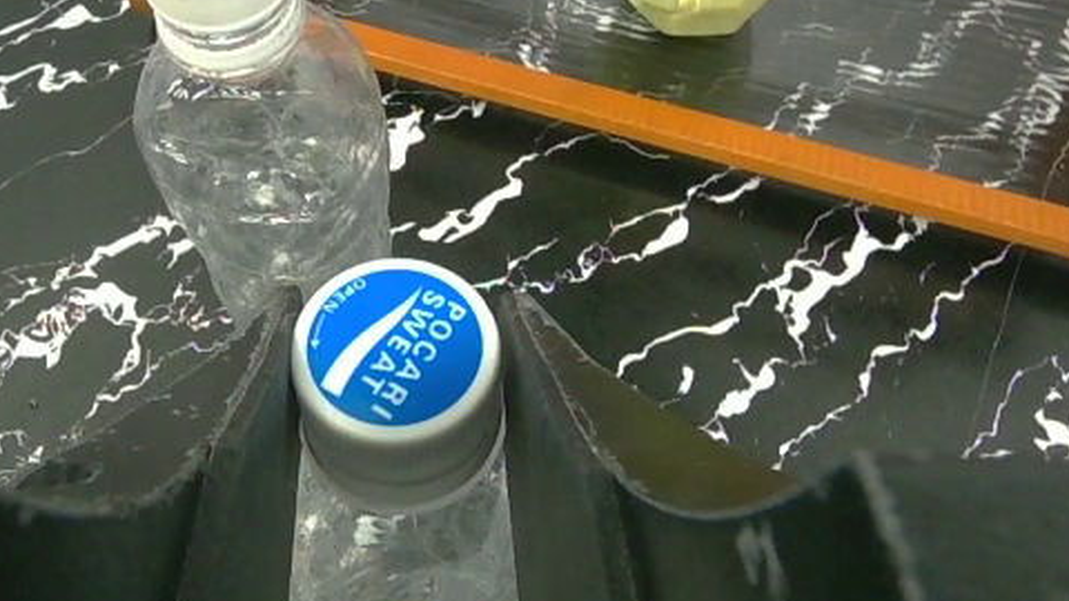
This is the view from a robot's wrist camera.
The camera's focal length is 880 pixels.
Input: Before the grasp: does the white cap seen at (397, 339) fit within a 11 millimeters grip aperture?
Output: no
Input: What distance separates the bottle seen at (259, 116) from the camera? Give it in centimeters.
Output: 19.6 centimeters
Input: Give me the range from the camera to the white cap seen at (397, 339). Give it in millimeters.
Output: 119 millimeters
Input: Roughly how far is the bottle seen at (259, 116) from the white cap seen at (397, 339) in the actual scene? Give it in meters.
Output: 0.092 meters
